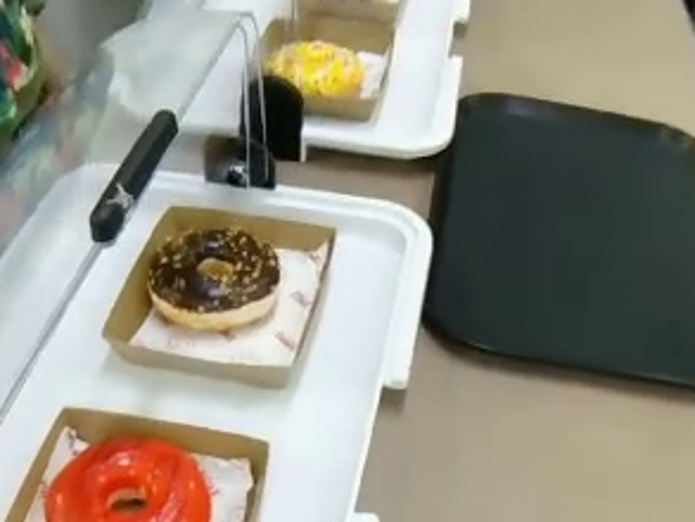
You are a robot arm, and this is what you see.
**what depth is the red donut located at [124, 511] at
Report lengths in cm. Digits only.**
45.4

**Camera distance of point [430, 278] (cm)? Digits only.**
63.8

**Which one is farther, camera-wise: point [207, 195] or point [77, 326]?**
point [207, 195]

